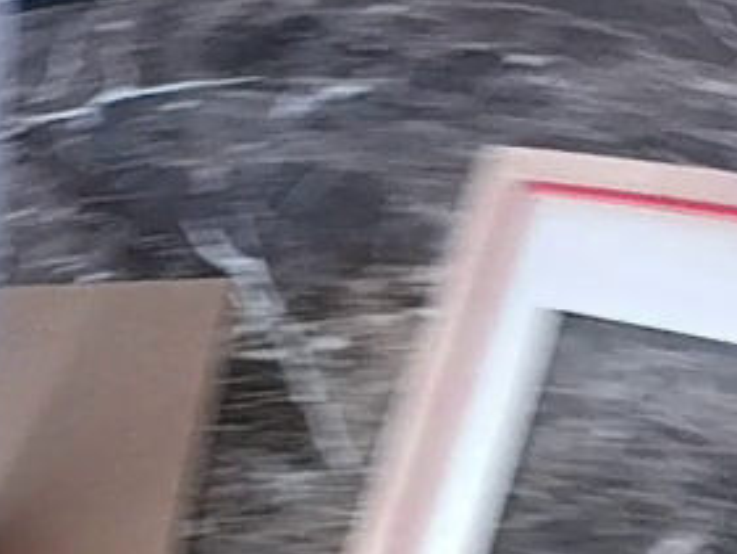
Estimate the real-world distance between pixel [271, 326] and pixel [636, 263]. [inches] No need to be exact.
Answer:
6 in
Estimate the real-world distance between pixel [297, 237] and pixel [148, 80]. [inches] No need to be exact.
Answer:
7 in
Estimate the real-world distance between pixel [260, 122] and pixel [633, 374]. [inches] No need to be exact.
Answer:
10 in
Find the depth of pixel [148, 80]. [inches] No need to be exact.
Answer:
21 in
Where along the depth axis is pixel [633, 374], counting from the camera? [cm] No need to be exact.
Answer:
33 cm
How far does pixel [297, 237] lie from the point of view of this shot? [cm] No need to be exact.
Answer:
42 cm
